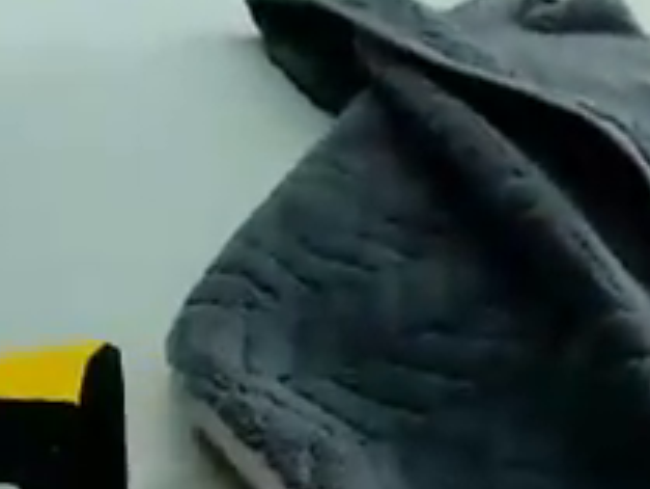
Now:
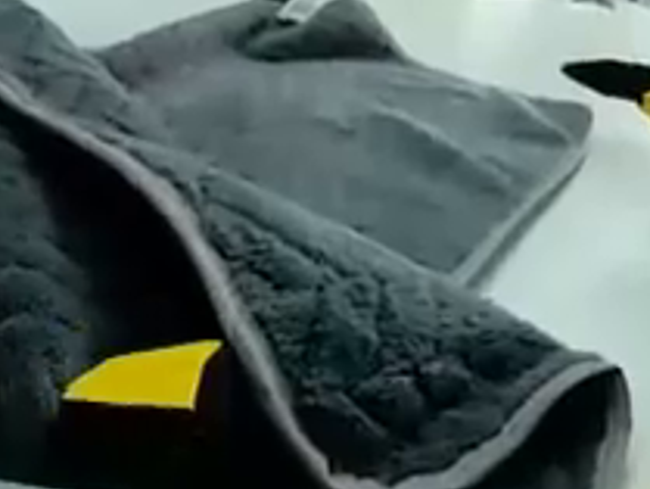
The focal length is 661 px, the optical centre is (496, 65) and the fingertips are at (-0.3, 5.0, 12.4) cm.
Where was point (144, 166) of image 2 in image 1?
[592, 113]
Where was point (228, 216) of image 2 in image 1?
out of view
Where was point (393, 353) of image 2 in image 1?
out of view
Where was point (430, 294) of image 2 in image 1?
out of view
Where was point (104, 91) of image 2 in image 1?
[490, 57]
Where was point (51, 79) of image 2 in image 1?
[450, 48]
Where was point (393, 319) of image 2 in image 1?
out of view
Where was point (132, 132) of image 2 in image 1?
[547, 88]
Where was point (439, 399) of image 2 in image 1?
out of view
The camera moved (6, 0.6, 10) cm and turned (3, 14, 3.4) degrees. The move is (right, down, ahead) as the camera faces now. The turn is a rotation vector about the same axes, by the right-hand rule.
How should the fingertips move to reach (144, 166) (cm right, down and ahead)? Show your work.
In image 1: (592, 113)
Lens distortion: too large to triangulate
Estimated depth ≈ 13.8 cm
Right of the camera ≈ -8.3 cm
Down from the camera ≈ 2.4 cm
Offset = (right, down, depth) − fingertips = (-8.3, 2.4, 13.8) − (-0.3, 5.0, 12.4) = (-8.0, -2.6, 1.4) cm
Would the fingertips close on that exact spot? no
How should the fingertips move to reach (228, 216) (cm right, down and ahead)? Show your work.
In image 1: out of view, so can't triangulate
Estimated depth ≈ 13.8 cm
Right of the camera ≈ -6.1 cm
Down from the camera ≈ 3.4 cm
Offset = (right, down, depth) − fingertips = (-6.1, 3.4, 13.8) − (-0.3, 5.0, 12.4) = (-5.8, -1.6, 1.4) cm
Would the fingertips close on that exact spot? no
